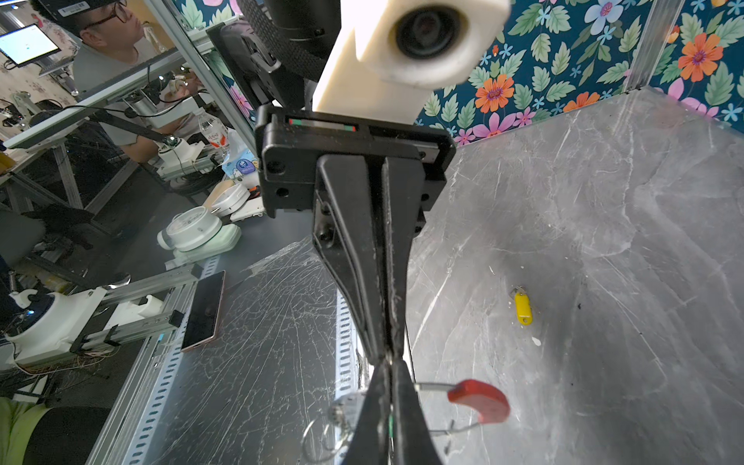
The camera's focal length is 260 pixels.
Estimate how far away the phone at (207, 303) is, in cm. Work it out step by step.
True size ~ 15.7 cm
Edge pixels: (197, 346), (215, 274)
Apparent size = sqrt((215 - 197)**2 + (346 - 274)**2) = 74 px
Depth = focal length * true size / apparent size = 260 * 15.7 / 74 = 55.2 cm
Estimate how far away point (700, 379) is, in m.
0.317
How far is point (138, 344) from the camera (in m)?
0.588
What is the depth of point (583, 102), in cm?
75.2
